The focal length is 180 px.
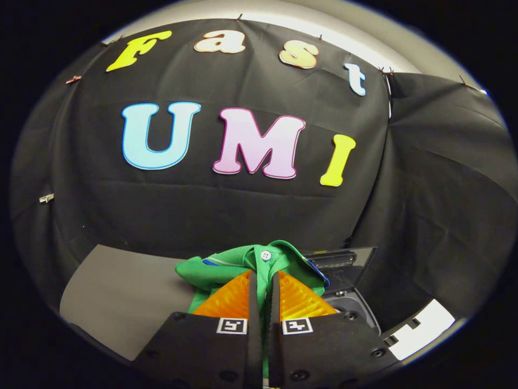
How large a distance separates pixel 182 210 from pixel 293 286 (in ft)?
2.383

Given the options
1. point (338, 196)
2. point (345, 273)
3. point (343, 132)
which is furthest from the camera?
point (338, 196)

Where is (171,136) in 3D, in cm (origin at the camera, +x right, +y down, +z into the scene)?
(-33.8, -26.0, 59.4)

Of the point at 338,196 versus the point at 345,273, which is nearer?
the point at 345,273

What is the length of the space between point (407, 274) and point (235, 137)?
1.219 meters

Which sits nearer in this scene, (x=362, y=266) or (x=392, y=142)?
(x=362, y=266)

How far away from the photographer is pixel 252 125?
67.2 cm

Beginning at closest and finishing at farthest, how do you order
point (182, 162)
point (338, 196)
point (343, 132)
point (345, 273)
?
point (345, 273), point (182, 162), point (343, 132), point (338, 196)

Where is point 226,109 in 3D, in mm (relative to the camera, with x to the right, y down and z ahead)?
(-132, -386, 619)

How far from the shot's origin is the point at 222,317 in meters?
0.069

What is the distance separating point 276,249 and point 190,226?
27.94 inches

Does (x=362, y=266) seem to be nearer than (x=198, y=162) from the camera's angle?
Yes

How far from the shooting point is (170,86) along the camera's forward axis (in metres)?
0.504

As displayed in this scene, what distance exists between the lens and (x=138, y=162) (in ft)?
1.930

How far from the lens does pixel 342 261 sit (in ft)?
1.436

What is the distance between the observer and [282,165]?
77.1cm

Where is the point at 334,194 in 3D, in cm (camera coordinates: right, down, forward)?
(41.1, -0.1, 90.9)

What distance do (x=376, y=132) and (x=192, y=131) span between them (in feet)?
3.235

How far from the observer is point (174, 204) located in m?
0.712

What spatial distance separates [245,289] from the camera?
104 millimetres

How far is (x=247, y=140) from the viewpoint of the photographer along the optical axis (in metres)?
0.693

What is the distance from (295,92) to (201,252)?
99.1 cm

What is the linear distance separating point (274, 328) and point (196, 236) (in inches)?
32.11
